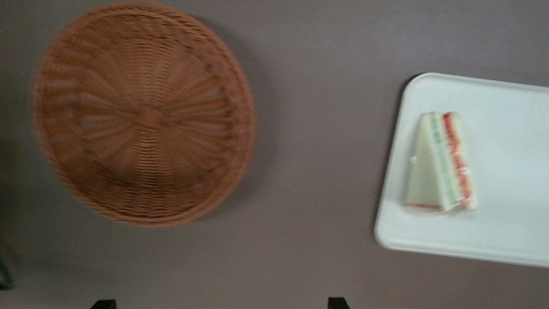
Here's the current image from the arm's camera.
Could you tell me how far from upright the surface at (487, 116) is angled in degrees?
90
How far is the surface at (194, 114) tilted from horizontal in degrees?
2
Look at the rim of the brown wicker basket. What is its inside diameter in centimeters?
27.5
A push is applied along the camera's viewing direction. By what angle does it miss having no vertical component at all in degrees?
76
